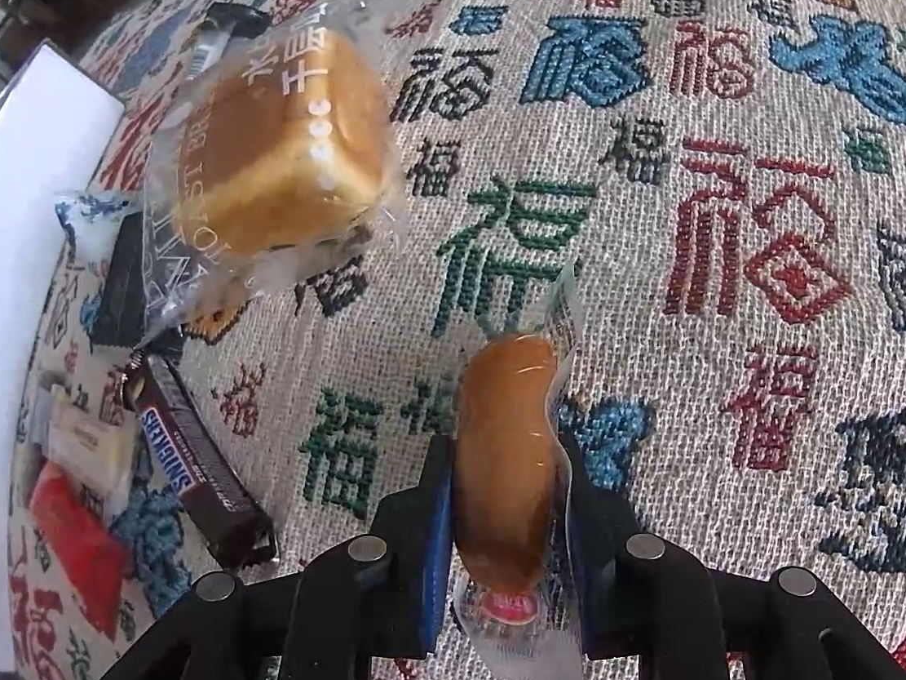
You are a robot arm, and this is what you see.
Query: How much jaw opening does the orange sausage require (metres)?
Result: ~0.020 m
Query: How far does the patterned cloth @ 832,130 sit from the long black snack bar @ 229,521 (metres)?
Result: ~0.223 m
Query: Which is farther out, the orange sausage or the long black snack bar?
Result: the long black snack bar
